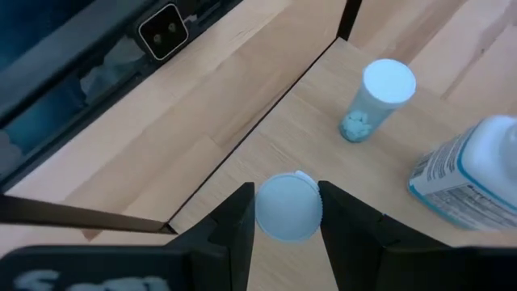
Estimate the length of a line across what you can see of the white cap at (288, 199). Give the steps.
Real size ≈ 2.5 cm
Opposite edges: (288, 172), (288, 241)
Size in pixels = 241 − 172 = 69 px
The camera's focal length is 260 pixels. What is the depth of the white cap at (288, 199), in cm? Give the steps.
Depth = focal length × real size / size in pixels = 260 × 2.5 / 69 = 9.4 cm
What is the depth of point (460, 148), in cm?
13.0
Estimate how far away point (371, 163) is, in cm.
18.0
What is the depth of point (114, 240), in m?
0.213
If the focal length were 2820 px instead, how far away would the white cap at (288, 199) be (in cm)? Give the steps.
Depth = focal length × real size / size in pixels = 2820 × 2.5 / 69 = 102.2 cm
